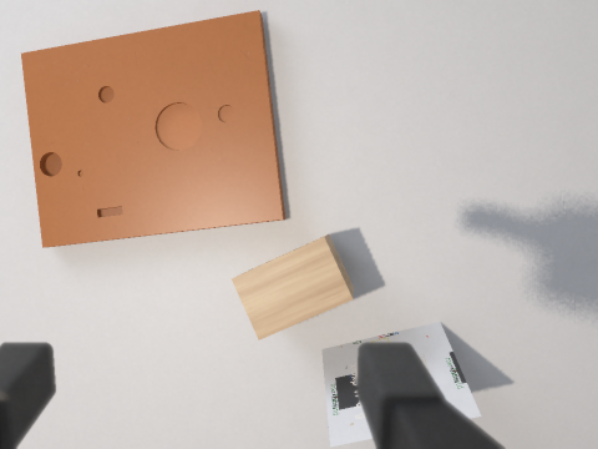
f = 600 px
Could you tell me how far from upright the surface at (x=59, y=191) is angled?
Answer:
roughly 90 deg
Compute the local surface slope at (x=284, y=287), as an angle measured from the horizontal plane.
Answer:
roughly 0 deg
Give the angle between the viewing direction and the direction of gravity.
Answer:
roughly 5 deg
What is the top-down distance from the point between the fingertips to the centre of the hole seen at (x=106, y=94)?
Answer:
roughly 20.2 cm
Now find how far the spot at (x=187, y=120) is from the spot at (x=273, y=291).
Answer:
roughly 15.2 cm
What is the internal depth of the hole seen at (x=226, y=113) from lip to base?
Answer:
roughly 0.3 cm
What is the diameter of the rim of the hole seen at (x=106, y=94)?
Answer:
roughly 1.3 cm
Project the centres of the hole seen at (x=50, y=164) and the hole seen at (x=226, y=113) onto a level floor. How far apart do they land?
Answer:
roughly 14.5 cm
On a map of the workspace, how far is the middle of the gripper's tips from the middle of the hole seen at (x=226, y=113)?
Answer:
roughly 12.4 cm
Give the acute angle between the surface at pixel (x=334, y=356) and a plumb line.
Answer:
roughly 22 deg
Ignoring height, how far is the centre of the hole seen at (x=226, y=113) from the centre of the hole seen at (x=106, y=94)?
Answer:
roughly 9.6 cm
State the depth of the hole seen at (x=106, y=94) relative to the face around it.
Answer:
roughly 0.5 cm
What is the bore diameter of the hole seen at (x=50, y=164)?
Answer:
roughly 1.9 cm
